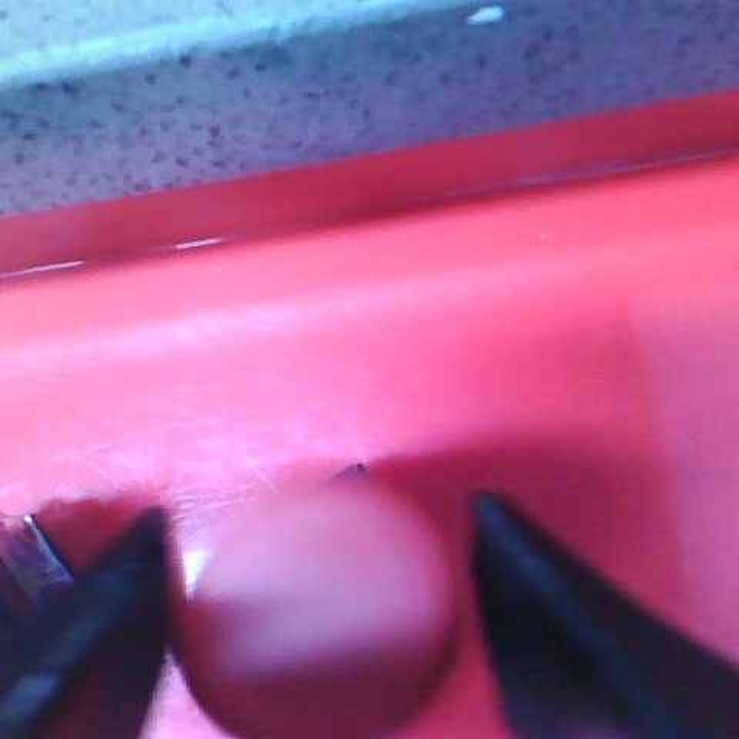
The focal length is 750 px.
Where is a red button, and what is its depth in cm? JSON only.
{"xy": [317, 605], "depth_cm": 9.2}
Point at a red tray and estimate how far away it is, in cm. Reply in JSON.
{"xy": [444, 341], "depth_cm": 17.4}
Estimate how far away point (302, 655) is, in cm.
9.0
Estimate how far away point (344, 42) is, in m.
0.114
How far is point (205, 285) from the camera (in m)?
0.181
